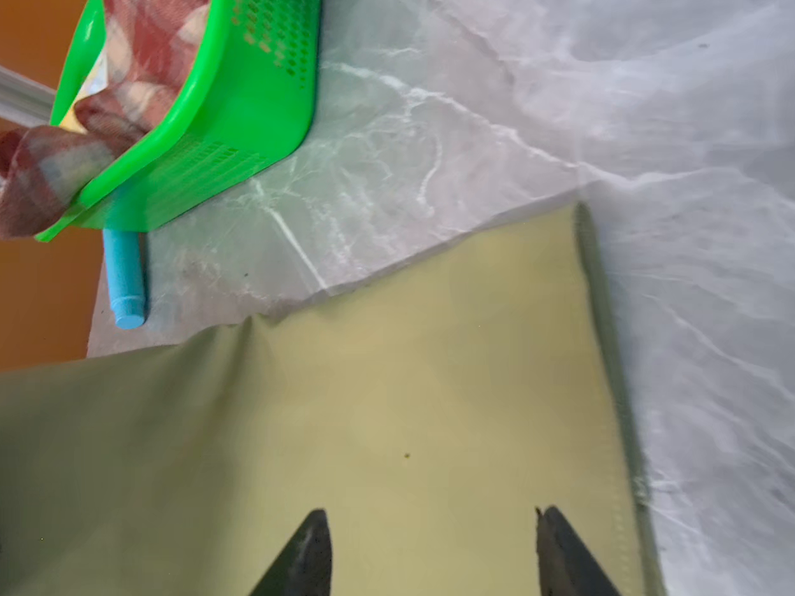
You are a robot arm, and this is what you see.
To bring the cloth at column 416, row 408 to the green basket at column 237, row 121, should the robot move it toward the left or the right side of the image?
left
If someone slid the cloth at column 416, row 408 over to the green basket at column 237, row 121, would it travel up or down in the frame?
up
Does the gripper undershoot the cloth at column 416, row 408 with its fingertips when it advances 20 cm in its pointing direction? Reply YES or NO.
NO
